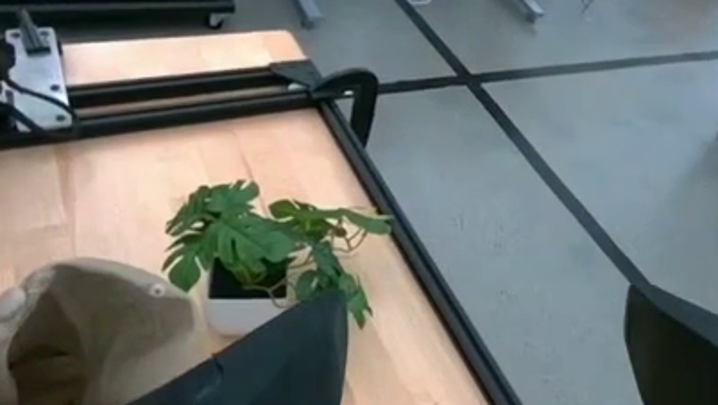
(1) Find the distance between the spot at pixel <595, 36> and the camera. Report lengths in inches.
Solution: 114.3 inches or so.
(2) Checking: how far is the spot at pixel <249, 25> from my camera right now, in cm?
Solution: Estimated at 242.4 centimeters.
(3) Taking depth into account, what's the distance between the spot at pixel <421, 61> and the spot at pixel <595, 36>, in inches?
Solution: Estimated: 43.1 inches.
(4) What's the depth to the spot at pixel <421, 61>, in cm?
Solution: 247.0 centimeters, roughly.
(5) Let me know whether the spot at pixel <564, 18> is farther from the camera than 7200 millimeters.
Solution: No
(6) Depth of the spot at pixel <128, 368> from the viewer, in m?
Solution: 0.350 meters or so.
